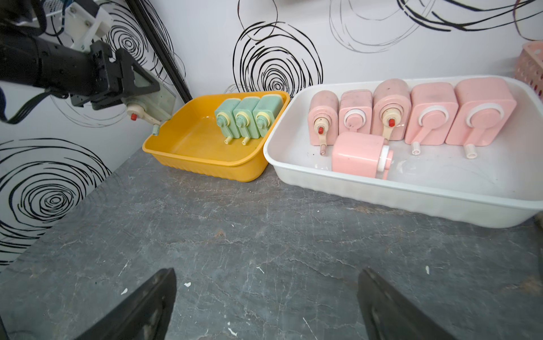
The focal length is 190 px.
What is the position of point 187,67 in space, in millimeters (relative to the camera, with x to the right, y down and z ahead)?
(-312, -377, 755)

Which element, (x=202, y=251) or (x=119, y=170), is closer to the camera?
(x=202, y=251)

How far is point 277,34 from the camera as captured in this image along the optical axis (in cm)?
53.6

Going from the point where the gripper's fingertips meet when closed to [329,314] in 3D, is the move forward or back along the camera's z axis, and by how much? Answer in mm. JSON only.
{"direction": "forward", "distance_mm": 126}

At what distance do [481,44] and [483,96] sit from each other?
8.51 inches

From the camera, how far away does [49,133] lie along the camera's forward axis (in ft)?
1.684

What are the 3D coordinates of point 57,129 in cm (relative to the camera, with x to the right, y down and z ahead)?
(-58.0, -10.3, 52.5)

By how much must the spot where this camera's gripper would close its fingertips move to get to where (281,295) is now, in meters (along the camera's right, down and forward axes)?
(0.020, 0.103, 0.152)

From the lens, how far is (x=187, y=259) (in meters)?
0.320

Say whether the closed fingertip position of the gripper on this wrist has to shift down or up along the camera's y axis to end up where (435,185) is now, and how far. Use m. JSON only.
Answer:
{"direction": "up", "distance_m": 0.028}

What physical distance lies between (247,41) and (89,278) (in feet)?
2.171

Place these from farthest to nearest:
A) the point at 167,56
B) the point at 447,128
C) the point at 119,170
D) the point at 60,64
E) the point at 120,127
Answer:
1. the point at 167,56
2. the point at 120,127
3. the point at 119,170
4. the point at 447,128
5. the point at 60,64

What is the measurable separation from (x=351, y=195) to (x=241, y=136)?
0.318m

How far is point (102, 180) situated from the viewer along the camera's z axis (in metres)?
0.627

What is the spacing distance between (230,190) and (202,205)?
62 millimetres

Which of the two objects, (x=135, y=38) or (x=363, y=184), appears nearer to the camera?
(x=363, y=184)

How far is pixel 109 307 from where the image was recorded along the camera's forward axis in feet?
0.986

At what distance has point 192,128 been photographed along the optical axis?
60.7cm

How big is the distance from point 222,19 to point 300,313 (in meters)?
0.703

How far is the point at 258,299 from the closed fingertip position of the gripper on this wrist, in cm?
19.1

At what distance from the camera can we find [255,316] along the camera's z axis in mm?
240

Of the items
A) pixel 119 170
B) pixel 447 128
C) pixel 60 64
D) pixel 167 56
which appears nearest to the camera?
pixel 60 64

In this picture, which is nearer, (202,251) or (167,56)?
(202,251)

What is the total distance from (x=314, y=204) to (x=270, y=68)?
18.27 inches

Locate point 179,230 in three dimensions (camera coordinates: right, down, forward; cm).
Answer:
(-16.5, 11.0, 36.3)

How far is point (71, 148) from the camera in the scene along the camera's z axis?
1.819ft

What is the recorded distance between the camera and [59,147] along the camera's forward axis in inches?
21.00
